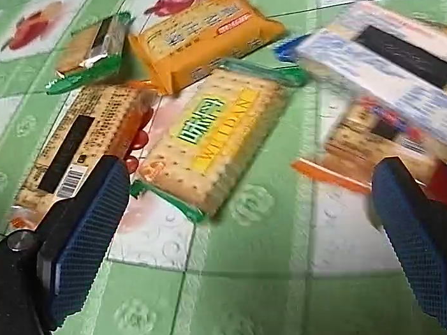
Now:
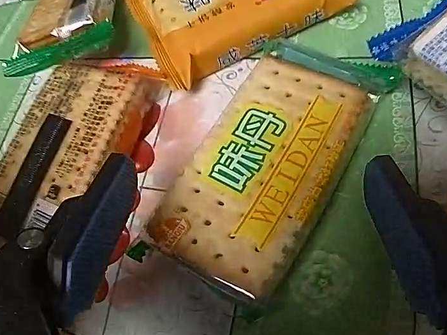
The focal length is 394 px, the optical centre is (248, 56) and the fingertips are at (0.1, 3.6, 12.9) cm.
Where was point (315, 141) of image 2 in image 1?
[242, 112]
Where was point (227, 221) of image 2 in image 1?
[186, 161]
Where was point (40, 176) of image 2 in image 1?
[73, 151]
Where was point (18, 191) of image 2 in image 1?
[57, 162]
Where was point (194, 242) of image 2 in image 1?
[166, 174]
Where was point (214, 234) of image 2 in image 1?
[178, 168]
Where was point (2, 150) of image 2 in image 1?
[46, 142]
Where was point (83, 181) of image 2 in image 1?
[101, 150]
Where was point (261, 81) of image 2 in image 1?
[212, 83]
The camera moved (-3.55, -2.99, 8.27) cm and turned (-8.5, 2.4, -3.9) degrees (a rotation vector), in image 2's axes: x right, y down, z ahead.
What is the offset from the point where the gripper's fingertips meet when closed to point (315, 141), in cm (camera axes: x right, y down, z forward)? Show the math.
Match in image 1: (242, 112)
Lens distortion: small
Corrected for the turn = (242, 112) rotated by (8.5, -2.4, 3.9) degrees = (224, 52)
Shift in x = 224 - 315 = -91 px
Pixels from centre = 224 - 248 = -24 px
Depth = (focal length × move right - pixels from centre × move ahead) / shift = (394 × (-3.55) - (-24) × 8.27) / (-91) = (-1398.7 - (-198.48)) / (-91) = -1200.22 / (-91) = 13.2 cm
Right of the camera = (x - centre x) × depth / focal length = (315 - 248) × 13.2 / 394 = 2.2 cm
Down from the camera = (y - centre y) × depth / focal length = (141 - 56) × 13.2 / 394 = 2.8 cm
Offset = (right, down, depth) - fingertips = (2.2, 2.8, 13.2) - (0.1, 3.6, 12.9) = (2.1, -0.8, 0.3) cm
If I closed now, would that point be between the fingertips? maybe
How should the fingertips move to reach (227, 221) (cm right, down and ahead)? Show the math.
Match in image 1: (186, 161)
Lens distortion: noticeable, but triangulation still works here
Corrected for the turn = (186, 161) rotated by (8.5, -2.4, 3.9) degrees = (166, 96)
Shift in y = 96 - 221 = -125 px
Pixels from centre = 96 - 56 = 40 px
Depth = (focal length × move down - pixels from centre × move ahead) / shift = (394 × (-2.99) - 40 × 8.27) / (-125) = (-1178.06 - 330.8) / (-125) = -1508.86 / (-125) = 12.1 cm
Right of the camera ≈ -0.7 cm
Down from the camera ≈ 5.4 cm
Offset = (right, down, depth) - fingertips = (-0.7, 5.4, 12.1) - (0.1, 3.6, 12.9) = (-0.8, 1.8, -0.8) cm
If I closed now, would that point be between the fingertips? maybe
